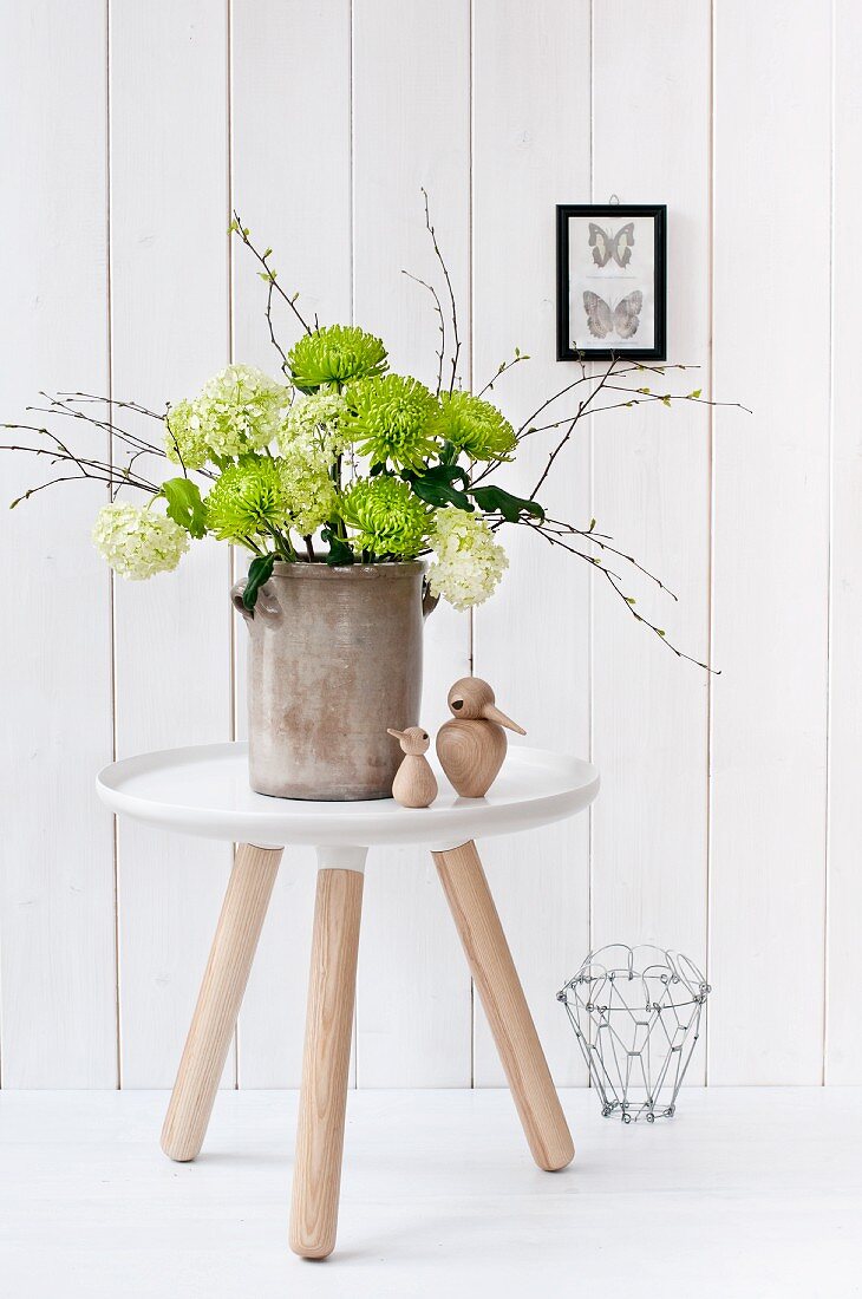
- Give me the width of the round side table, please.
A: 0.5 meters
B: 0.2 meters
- A
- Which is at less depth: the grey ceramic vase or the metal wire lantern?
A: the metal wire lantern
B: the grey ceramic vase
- B
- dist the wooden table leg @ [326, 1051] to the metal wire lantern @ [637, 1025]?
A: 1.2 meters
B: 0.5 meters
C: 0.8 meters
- B
